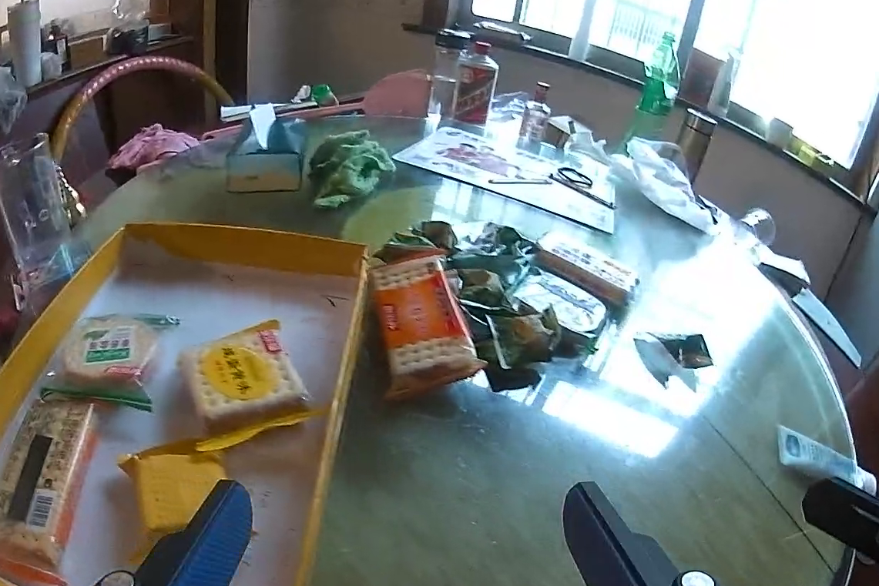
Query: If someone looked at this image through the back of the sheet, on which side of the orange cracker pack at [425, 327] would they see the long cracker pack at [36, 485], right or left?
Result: right
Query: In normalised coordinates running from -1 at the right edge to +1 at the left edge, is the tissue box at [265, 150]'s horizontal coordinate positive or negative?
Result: positive
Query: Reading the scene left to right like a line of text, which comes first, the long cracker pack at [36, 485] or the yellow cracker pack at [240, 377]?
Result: the long cracker pack
